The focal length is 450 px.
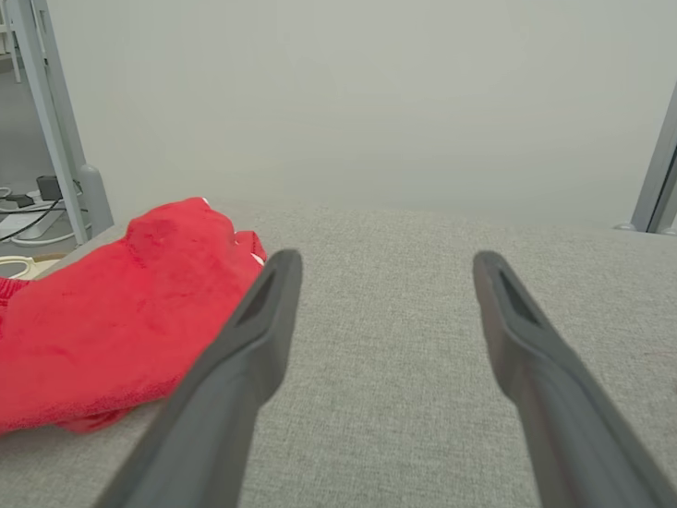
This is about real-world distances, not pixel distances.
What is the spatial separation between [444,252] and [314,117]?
441 millimetres

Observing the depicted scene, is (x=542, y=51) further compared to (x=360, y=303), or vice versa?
(x=542, y=51)

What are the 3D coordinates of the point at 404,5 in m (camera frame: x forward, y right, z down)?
(0.602, 0.092, -0.346)

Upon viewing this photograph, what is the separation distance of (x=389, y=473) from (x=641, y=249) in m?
0.305

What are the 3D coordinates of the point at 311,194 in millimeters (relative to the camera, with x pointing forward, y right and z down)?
(787, -43, -102)

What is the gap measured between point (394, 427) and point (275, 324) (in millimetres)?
159

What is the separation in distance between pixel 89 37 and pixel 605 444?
2.984ft

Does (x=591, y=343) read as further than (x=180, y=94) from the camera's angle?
No

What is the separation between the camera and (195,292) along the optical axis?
0.275 meters

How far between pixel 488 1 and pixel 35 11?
72.6 cm

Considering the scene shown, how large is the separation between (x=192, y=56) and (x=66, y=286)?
564 mm

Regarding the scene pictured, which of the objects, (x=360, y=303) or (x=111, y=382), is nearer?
(x=111, y=382)

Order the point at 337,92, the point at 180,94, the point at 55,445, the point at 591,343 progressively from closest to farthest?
the point at 55,445
the point at 591,343
the point at 337,92
the point at 180,94

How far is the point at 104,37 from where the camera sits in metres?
0.753

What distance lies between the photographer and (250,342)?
0.082m

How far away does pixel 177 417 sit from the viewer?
7.2 cm

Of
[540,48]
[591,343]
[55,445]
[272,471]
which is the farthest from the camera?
[540,48]

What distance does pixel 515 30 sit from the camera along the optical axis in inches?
22.71

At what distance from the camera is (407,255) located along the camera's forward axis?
36.0cm

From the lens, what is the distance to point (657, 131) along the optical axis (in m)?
0.587

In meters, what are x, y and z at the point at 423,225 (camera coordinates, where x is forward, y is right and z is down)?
(0.406, 0.078, -0.025)

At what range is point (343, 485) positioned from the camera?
0.663 ft

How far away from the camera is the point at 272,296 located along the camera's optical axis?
0.092 meters
